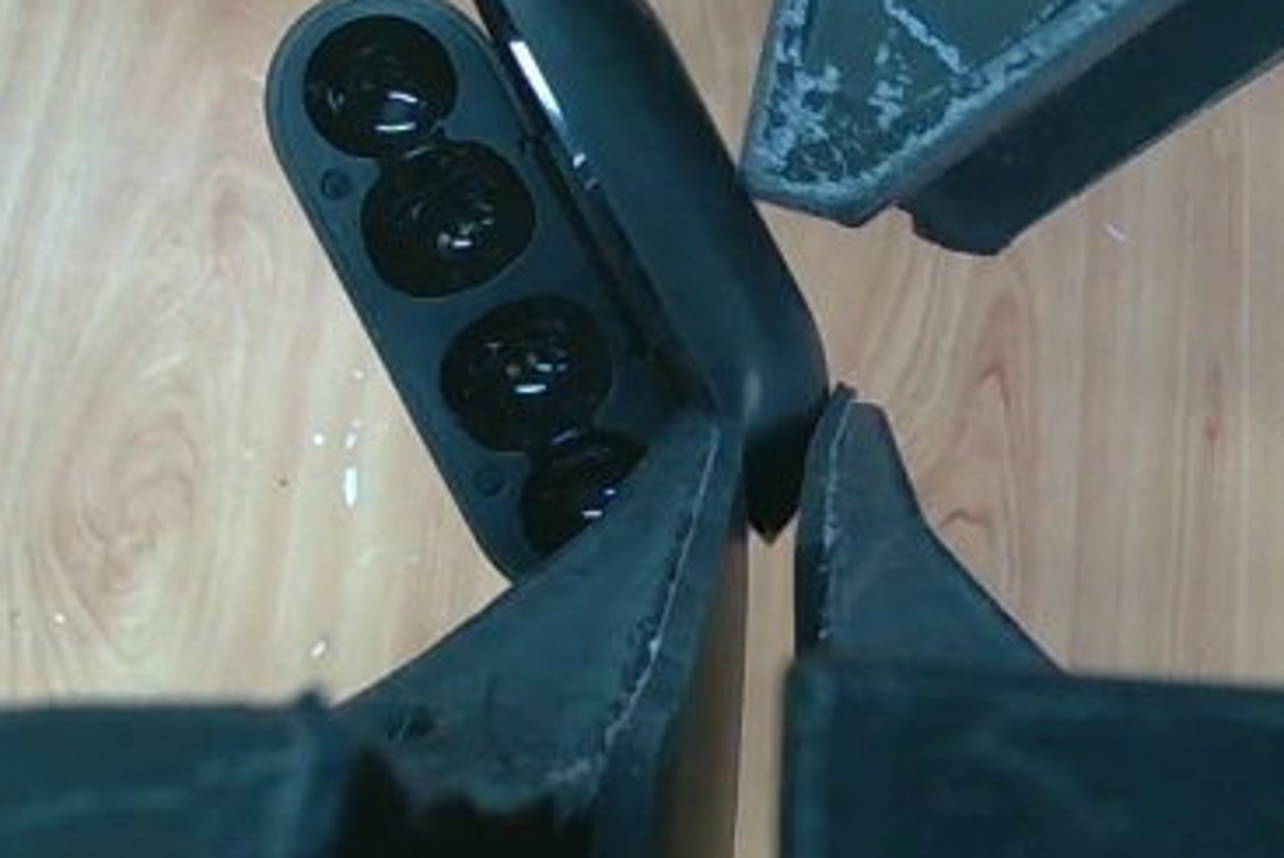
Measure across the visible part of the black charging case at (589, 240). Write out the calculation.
Physical span ≈ 3.9 cm
Edge pixels: (379, 349), (734, 166)
Apparent span = √((734 - 379)² + (349 - 166)²) = 399 px
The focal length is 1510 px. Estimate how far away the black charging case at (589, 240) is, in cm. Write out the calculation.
Distance from the camera = focal length · physical span / apparent span = 1510 · 3.9 / 399 = 14.8 cm
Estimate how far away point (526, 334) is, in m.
0.14
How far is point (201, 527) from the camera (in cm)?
34.7
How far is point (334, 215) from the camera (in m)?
0.14
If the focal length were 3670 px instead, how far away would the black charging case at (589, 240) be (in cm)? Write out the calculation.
Distance from the camera = focal length · physical span / apparent span = 3670 · 3.9 / 399 = 35.9 cm
